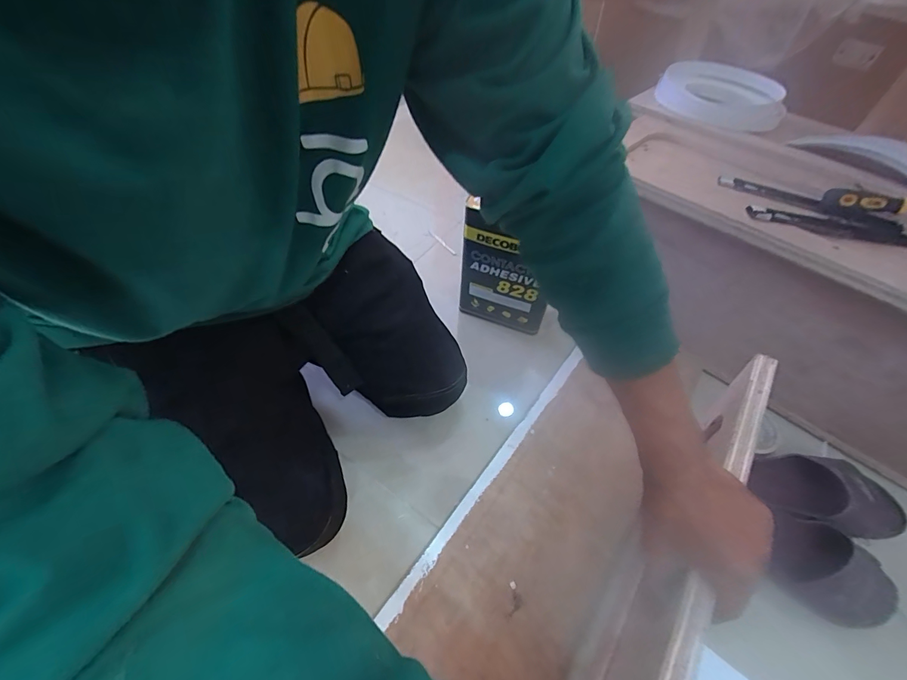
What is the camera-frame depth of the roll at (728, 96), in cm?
75.0
